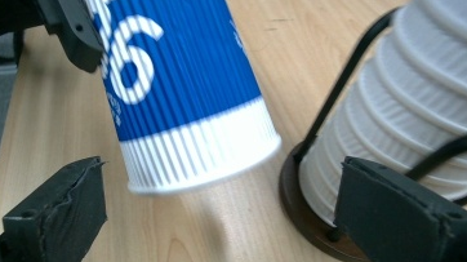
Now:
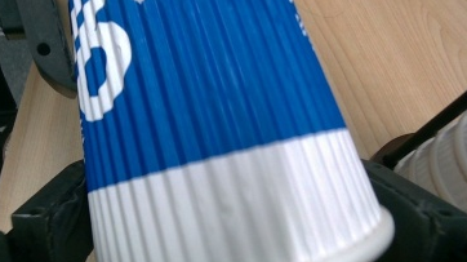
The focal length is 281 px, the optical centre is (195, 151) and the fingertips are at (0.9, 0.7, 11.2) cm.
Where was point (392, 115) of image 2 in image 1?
[304, 123]
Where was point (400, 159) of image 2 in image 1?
[305, 154]
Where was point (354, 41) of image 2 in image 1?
[274, 69]
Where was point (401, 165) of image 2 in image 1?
[305, 160]
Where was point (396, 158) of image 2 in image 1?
[302, 154]
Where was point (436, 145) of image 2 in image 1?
[327, 131]
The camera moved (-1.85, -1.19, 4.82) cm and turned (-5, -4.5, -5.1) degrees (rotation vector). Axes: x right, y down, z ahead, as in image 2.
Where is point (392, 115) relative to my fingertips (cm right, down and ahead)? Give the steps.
In image 1: (304, 123)
Lens distortion: small
Corrected for the turn = (304, 123) rotated by (5, 4.5, 5.1) degrees = (335, 108)
Parallax in x = 335 - 392 = -57 px
Pixels from centre = 335 - 195 = 140 px
Depth = (focal length * move right - pixels from centre * move ahead) / parallax = (281 * (-1.85) - 140 * 4.82) / (-57) = (-519.85 - 674.8) / (-57) = -1194.65 / (-57) = 21.0 cm
Right of the camera ≈ 14.9 cm
Down from the camera ≈ -2.8 cm
Offset = (right, down, depth) - fingertips = (14.9, -2.8, 21.0) - (0.9, 0.7, 11.2) = (14.0, -3.5, 9.8) cm
Would the fingertips close on that exact spot? no
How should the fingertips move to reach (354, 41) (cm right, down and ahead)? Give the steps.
In image 1: (274, 69)
Lens distortion: small
Corrected for the turn = (274, 69) rotated by (5, 4.5, 5.1) degrees = (310, 48)
Parallax in x = 310 - 354 = -44 px
Pixels from centre = 310 - 195 = 115 px
Depth = (focal length * move right - pixels from centre * move ahead) / parallax = (281 * (-1.85) - 115 * 4.82) / (-44) = (-519.85 - 554.3) / (-44) = -1074.15 / (-44) = 24.4 cm
Right of the camera = (x - centre x) * depth / focal length = (354 - 195) * 24.4 / 281 = 13.8 cm
Down from the camera = (y - centre y) * depth / focal length = (41 - 151) * 24.4 / 281 = -9.6 cm
Offset = (right, down, depth) - fingertips = (13.8, -9.6, 24.4) - (0.9, 0.7, 11.2) = (12.9, -10.3, 13.2) cm
Would the fingertips close on that exact spot? no
